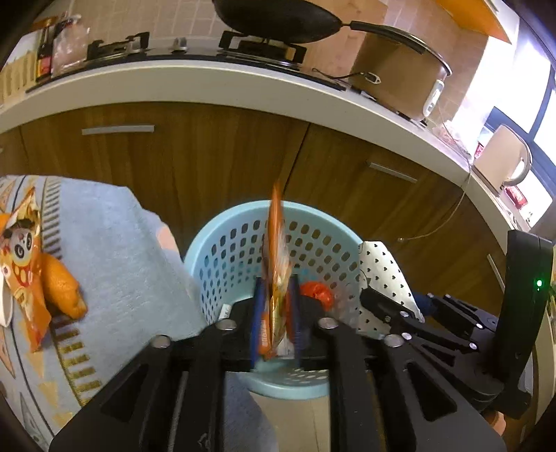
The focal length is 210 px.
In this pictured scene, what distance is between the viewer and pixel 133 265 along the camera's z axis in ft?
0.472

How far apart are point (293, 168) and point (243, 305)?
29.9cm

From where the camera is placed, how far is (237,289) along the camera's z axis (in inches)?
17.01

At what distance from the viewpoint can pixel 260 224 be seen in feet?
1.087

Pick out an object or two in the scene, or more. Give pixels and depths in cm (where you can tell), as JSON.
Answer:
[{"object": "light blue perforated trash basket", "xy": [222, 236], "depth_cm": 28.7}, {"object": "patterned blue cloth", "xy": [104, 250], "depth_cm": 14.0}, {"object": "counter", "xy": [209, 83], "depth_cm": 20.9}, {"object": "orange snack bag", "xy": [21, 264]}]

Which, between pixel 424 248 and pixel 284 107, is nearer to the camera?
pixel 284 107

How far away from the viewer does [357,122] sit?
0.892 feet

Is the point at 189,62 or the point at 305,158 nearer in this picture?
the point at 189,62

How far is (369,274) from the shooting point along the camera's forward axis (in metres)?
0.177

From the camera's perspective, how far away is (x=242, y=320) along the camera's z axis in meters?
0.080

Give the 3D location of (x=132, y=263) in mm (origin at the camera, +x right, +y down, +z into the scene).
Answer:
(-119, 27, 145)

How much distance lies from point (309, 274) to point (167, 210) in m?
0.307

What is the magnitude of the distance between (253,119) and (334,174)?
17.7 centimetres

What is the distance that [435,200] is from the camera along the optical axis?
0.446m

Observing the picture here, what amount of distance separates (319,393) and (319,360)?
15.4 centimetres

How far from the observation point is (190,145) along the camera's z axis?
289 mm

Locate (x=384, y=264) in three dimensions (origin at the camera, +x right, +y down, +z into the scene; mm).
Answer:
(97, 30, 175)
